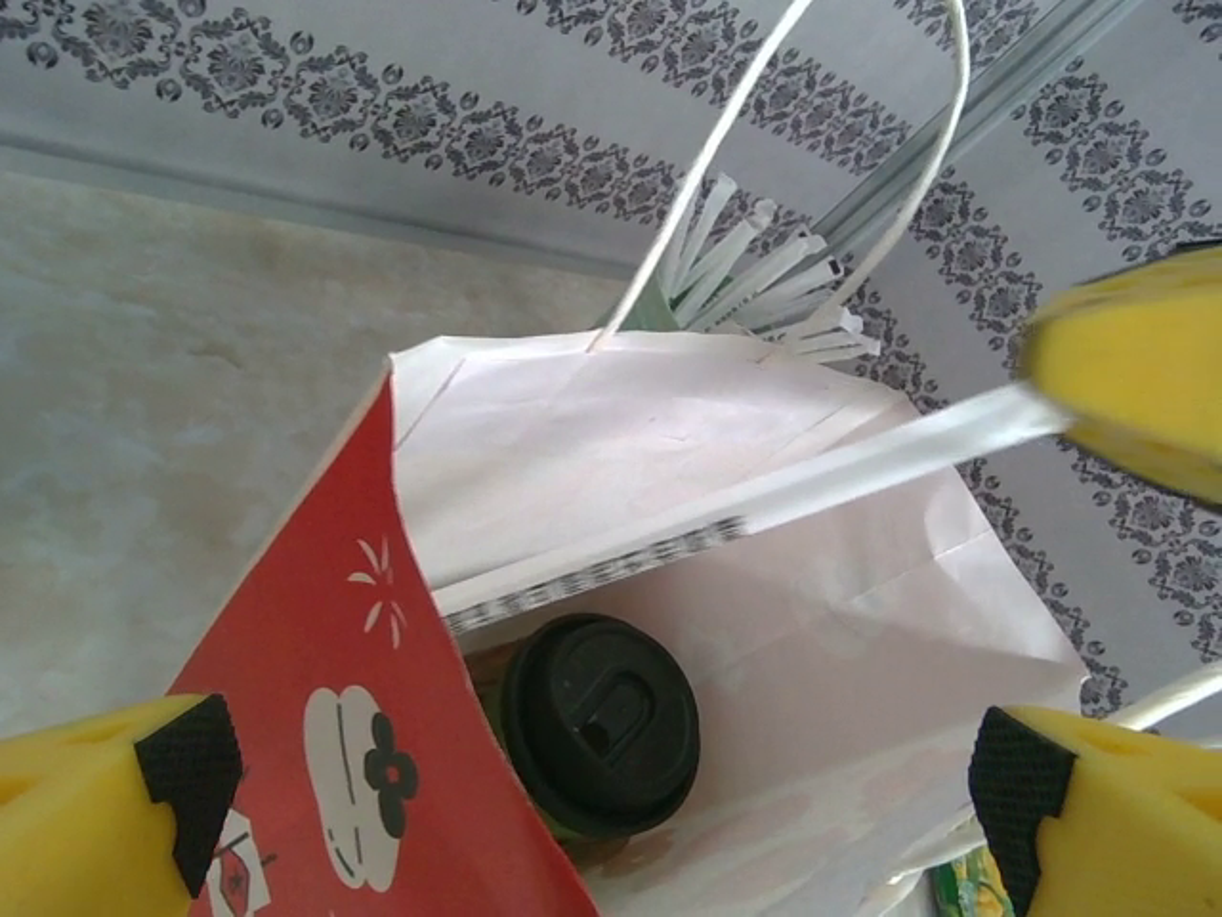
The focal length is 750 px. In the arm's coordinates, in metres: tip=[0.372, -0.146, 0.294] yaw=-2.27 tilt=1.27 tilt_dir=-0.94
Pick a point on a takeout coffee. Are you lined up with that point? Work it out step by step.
Takeout coffee: pixel (598, 723)
Where the gripper would land if it went straight down: (483, 801)
Offset right in the picture: about 0.111 m
Offset up in the picture: about 0.081 m
Picture right, in the arm's axes = (cos(yaw), sin(yaw)) = (cos(-2.27), sin(-2.27)) = (-0.644, -0.765)
Picture up, in the arm's axes = (-sin(yaw), cos(yaw)) = (0.765, -0.644)
Move = offset right * picture right + offset up * picture up = 0.111 * (-0.644, -0.765) + 0.081 * (0.765, -0.644) = (-0.010, -0.137) m
Goal = tip + move = (0.372, -0.146) + (-0.010, -0.137) = (0.362, -0.283) m
Distance to move = sqrt((-0.010)^2 + (-0.137)^2) = 0.137 m
Lined up (within 0.02 m)? 0.137 >= 0.02, so no
